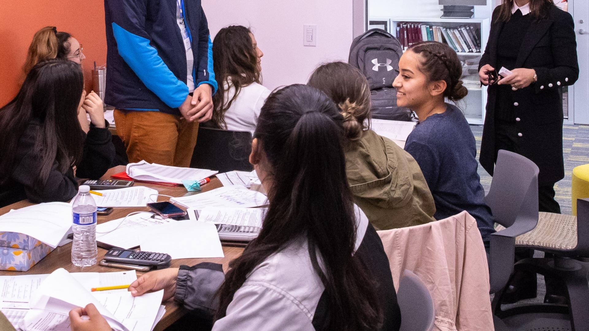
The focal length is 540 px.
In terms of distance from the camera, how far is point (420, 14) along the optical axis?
679 cm

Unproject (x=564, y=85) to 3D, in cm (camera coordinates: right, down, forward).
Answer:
(136, -41, 270)

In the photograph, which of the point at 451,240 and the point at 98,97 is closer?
the point at 451,240

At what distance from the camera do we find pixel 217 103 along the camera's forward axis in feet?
8.99

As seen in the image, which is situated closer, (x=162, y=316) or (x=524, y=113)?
(x=162, y=316)

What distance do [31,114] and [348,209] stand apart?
4.18ft

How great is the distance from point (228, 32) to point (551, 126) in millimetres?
1779

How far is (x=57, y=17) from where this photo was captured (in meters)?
3.58

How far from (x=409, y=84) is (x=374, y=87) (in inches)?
71.5

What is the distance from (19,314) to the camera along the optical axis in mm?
1108

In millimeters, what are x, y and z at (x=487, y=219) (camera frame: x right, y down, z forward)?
(697, 194, 1935)

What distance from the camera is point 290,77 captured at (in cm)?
420

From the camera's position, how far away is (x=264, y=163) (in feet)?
3.31

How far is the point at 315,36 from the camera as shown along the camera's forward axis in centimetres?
405

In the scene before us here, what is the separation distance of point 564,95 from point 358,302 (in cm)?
702

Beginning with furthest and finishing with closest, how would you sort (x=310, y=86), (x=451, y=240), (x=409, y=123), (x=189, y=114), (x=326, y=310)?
1. (x=409, y=123)
2. (x=189, y=114)
3. (x=451, y=240)
4. (x=310, y=86)
5. (x=326, y=310)

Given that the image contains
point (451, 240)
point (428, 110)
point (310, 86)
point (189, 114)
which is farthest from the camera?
point (189, 114)

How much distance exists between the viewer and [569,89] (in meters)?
6.71

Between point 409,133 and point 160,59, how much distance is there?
132 cm

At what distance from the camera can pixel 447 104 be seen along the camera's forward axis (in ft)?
6.58

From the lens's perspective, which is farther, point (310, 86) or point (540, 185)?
point (540, 185)

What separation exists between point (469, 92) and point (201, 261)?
6359 mm

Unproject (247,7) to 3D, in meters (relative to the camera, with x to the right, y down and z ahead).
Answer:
(-0.37, -1.22, 4.14)
